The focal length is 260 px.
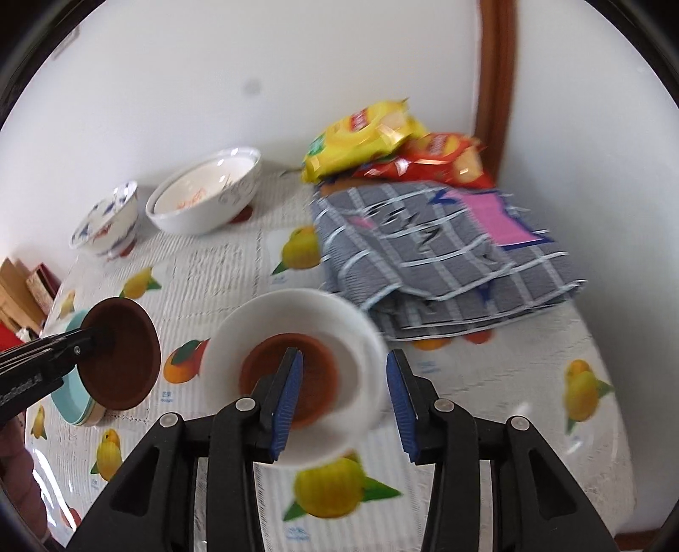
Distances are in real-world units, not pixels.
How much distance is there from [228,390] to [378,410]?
0.102 m

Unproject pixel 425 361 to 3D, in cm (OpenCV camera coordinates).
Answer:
(6.7, 6.0, 20.7)

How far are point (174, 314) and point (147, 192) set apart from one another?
352 millimetres

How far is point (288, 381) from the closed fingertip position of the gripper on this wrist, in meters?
0.043

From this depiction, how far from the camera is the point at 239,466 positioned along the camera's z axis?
1.93 inches

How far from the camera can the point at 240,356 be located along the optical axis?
0.582ft

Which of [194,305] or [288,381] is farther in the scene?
[194,305]

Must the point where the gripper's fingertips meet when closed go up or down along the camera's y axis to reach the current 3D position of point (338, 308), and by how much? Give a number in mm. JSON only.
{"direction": "up", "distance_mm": 23}

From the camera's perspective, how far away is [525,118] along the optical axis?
0.315 metres

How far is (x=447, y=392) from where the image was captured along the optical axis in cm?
18.8

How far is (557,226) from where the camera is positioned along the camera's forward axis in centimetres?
33.2

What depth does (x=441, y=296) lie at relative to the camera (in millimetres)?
207

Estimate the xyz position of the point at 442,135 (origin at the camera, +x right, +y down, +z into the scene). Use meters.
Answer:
(0.150, -0.238, 0.333)

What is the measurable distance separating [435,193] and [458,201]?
0.091ft

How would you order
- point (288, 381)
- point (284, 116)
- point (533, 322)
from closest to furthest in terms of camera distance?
point (288, 381), point (533, 322), point (284, 116)

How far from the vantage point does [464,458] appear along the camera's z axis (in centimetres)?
5.1

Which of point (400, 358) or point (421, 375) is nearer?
point (400, 358)

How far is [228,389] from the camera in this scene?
0.159 metres

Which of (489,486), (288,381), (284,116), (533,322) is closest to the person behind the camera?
(288,381)

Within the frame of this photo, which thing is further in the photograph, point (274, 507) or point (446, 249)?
point (446, 249)

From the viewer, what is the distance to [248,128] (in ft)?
1.245

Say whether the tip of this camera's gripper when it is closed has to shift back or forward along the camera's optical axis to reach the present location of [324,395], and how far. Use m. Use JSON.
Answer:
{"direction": "forward", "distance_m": 0.033}

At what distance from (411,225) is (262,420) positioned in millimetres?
237

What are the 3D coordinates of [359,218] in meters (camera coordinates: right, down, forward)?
(0.015, -0.074, 0.264)

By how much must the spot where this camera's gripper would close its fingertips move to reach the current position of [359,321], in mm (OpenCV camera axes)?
(8, -16, 40)

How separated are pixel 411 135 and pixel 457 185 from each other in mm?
89

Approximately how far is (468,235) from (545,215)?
26.6 cm
